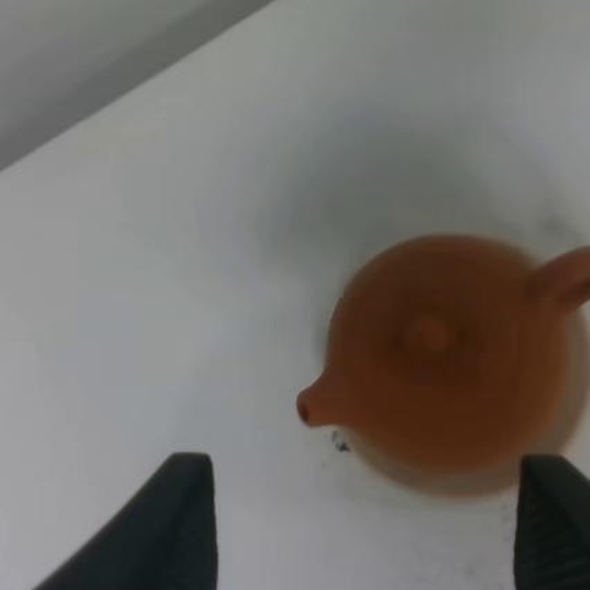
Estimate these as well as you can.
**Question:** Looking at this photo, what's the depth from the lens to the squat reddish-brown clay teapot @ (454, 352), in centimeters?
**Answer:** I'd estimate 35.4 centimeters.

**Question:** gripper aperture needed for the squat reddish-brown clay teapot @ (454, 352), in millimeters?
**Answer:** 103 millimeters wide.

